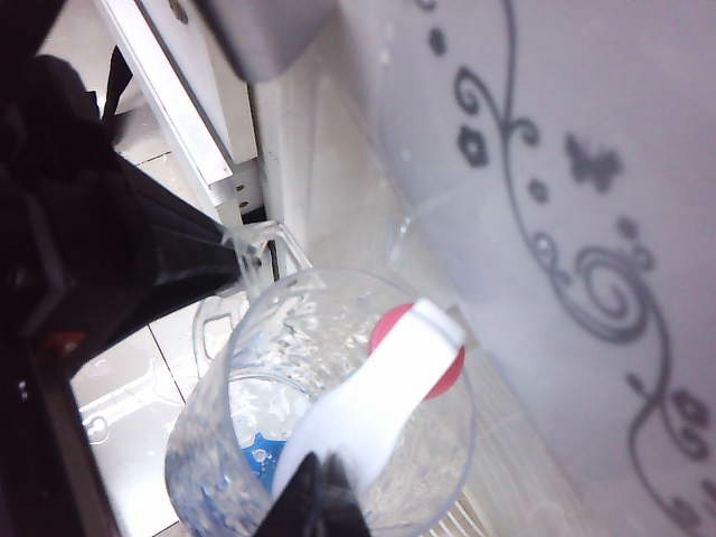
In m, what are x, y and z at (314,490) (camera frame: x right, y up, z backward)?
(-0.008, -0.037, -0.084)

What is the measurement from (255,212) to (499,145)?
471 millimetres

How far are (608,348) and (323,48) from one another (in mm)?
78

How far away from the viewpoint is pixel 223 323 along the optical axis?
0.245 metres

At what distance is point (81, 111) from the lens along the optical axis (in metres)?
0.122

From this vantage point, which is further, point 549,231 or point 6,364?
point 6,364

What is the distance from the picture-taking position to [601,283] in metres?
0.061

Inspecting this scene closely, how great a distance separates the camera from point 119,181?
12.7cm

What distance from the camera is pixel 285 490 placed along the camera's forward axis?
8.3cm

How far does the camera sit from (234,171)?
0.420 m

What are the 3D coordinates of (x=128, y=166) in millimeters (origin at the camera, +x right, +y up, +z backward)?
(-67, 29, -145)

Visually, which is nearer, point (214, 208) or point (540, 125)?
point (540, 125)

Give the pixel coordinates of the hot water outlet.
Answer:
(416,337)

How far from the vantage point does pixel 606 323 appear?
6.4 cm

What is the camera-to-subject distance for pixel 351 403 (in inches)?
4.08

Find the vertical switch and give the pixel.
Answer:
[375,392]

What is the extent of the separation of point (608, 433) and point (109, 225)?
10.3 cm
